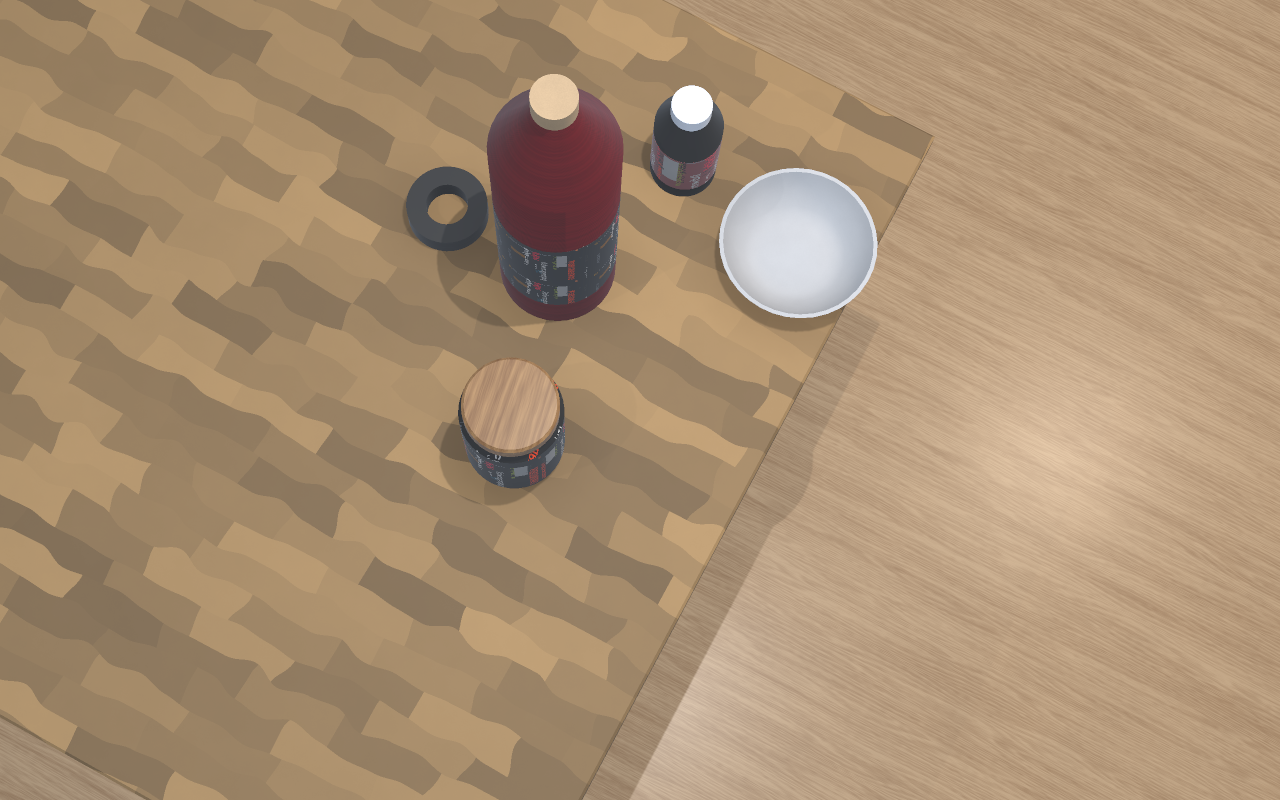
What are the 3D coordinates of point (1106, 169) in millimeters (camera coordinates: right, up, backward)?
(572, 283, -2268)

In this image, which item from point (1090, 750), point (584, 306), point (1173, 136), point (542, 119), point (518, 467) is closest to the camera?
point (542, 119)

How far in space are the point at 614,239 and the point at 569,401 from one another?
143 millimetres

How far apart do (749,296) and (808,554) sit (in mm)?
803

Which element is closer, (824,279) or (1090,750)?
(824,279)

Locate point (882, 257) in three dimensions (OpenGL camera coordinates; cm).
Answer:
(29.2, 17.2, -222.8)

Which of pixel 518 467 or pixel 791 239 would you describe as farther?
pixel 791 239

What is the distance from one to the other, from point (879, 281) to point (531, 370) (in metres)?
1.017

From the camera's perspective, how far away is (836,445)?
85.27 inches

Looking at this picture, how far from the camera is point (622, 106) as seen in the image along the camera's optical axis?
144.9cm

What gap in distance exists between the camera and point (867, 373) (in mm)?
2190

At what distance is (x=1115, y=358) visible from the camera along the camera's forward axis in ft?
7.236

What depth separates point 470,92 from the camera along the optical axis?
4.748ft

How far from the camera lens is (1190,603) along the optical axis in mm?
2132

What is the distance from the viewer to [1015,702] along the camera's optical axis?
82.51 inches

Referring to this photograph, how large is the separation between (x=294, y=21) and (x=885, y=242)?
968mm

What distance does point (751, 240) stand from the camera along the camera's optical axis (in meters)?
1.418
